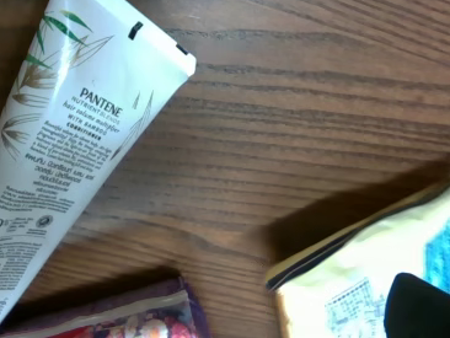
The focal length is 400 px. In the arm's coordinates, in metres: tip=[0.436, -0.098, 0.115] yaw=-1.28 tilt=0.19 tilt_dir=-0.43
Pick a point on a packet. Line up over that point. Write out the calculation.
Packet: pixel (419, 239)
Where the gripper would land: (138, 148)
Error right in the picture ≈ 0.145 m
Error up in the picture ≈ -0.043 m
Picture right, in the arm's axes = (cos(yaw), sin(yaw)) = (cos(-1.28), sin(-1.28)) = (0.287, -0.958)
Picture up, in the arm's axes = (-sin(yaw), cos(yaw)) = (0.958, 0.287)
Move = error right * picture right + error up * picture up = 0.145 * (0.287, -0.958) + (-0.043) * (0.958, 0.287) = (0.000, -0.151) m
Goal = tip + move = (0.436, -0.098) + (0.000, -0.151) = (0.436, -0.249) m
Distance to move = sqrt(0.000^2 + (-0.151)^2) = 0.151 m
Already lined up (within 0.02 m)? 0.151 >= 0.02, so no
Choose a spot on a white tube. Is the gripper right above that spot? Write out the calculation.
White tube: pixel (106, 69)
Where the gripper would land: (138, 148)
Error right in the picture ≈ -0.014 m
Error up in the picture ≈ 0.044 m
Picture right, in the arm's axes = (cos(yaw), sin(yaw)) = (cos(-1.28), sin(-1.28)) = (0.287, -0.958)
Picture up, in the arm's axes = (-sin(yaw), cos(yaw)) = (0.958, 0.287)
Move = error right * picture right + error up * picture up = -0.014 * (0.287, -0.958) + 0.044 * (0.958, 0.287) = (0.038, 0.026) m
Goal = tip + move = (0.436, -0.098) + (0.038, 0.026) = (0.474, -0.072) m
Distance to move = sqrt(0.038^2 + 0.026^2) = 0.046 m
Lined up (within 0.02 m)? 0.046 >= 0.02, so no
